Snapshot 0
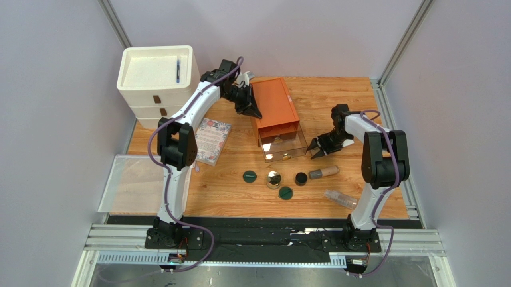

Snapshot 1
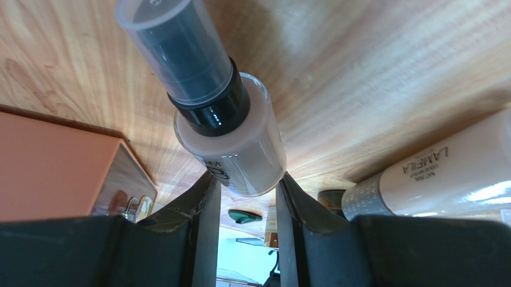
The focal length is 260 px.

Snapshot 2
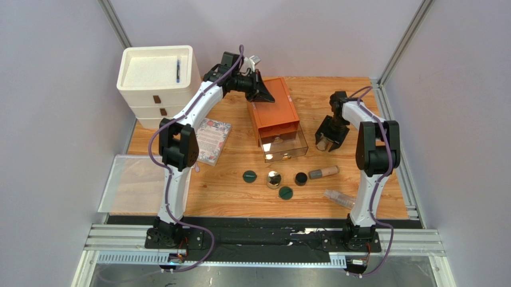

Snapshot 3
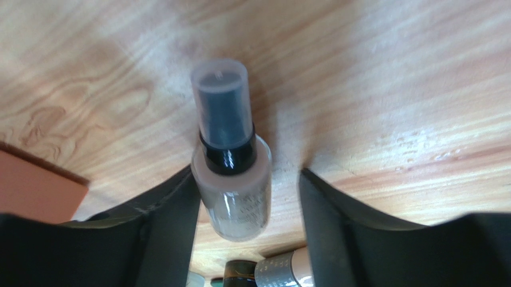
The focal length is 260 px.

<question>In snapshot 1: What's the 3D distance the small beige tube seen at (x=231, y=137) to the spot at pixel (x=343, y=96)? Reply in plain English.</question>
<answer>My estimate is 4.9 centimetres.</answer>
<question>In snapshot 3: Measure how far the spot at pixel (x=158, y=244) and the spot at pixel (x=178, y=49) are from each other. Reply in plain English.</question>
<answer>Estimated: 7.2 centimetres.</answer>
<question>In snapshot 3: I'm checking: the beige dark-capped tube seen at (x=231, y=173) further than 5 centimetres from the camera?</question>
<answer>yes</answer>
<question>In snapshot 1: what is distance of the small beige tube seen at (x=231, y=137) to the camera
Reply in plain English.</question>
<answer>Looks like 8.2 centimetres.</answer>
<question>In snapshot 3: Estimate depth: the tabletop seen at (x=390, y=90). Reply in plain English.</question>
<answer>Maybe 10.4 centimetres.</answer>
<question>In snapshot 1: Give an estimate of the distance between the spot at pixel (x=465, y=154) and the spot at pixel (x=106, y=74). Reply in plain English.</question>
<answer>About 15.2 centimetres apart.</answer>
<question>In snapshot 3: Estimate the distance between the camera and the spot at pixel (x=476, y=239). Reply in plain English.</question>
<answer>About 3.4 centimetres.</answer>
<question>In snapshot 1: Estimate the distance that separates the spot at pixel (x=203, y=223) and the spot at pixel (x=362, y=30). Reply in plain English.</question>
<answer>Somewhere around 7.9 centimetres.</answer>
